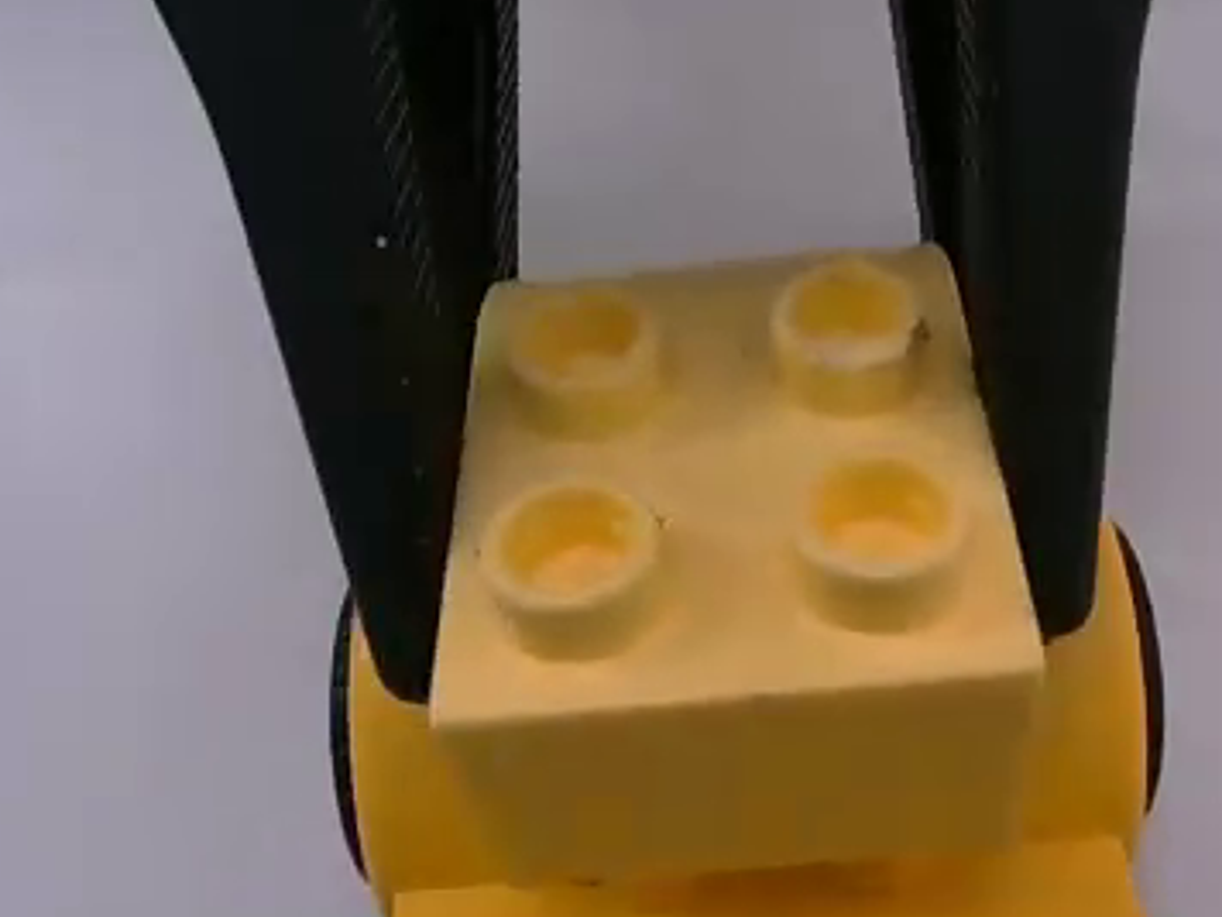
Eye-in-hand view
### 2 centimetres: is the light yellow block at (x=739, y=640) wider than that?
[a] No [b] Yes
[b] Yes

